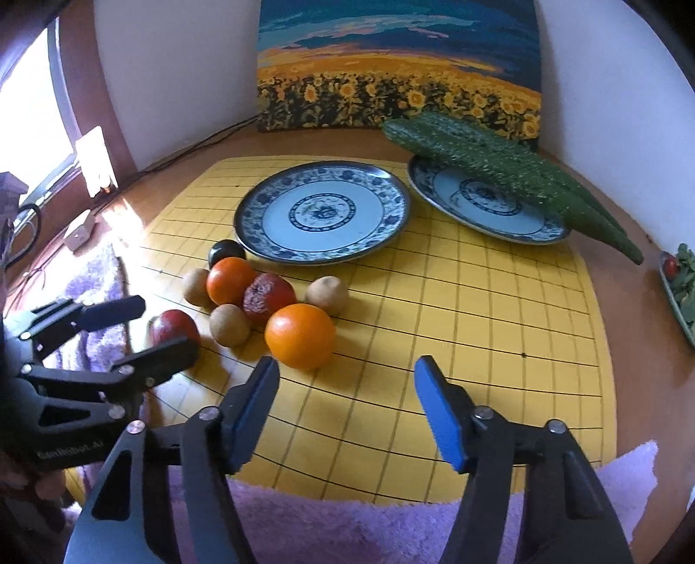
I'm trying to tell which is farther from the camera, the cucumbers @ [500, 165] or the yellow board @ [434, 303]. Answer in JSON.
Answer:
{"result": "cucumbers"}
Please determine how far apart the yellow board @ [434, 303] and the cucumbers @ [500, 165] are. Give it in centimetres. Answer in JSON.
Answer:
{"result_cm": 14.7}
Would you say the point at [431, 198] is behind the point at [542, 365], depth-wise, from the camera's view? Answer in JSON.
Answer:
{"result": true}
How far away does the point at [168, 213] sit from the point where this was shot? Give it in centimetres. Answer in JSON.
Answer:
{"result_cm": 25.7}
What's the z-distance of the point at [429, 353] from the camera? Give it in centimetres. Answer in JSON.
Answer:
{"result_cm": 14.3}
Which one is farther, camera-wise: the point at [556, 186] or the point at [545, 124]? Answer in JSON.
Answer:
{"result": "point at [545, 124]"}
